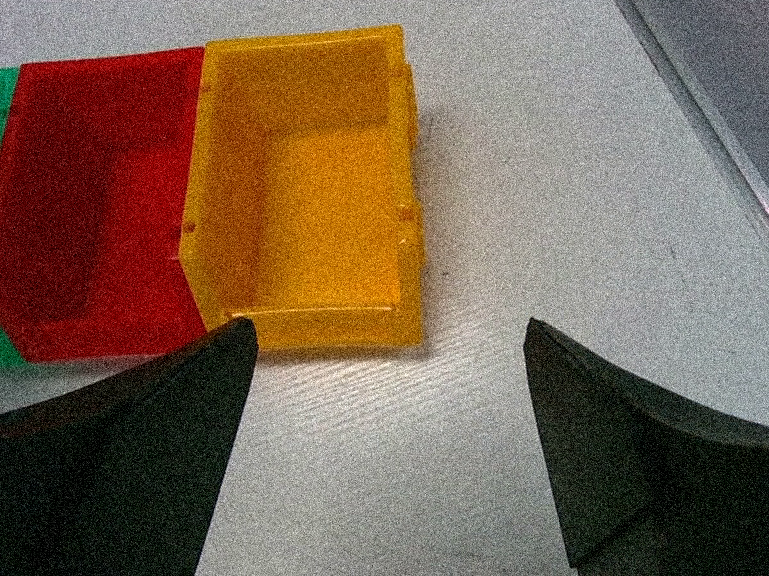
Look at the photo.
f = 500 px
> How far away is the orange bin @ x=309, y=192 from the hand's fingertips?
approx. 22.2 cm
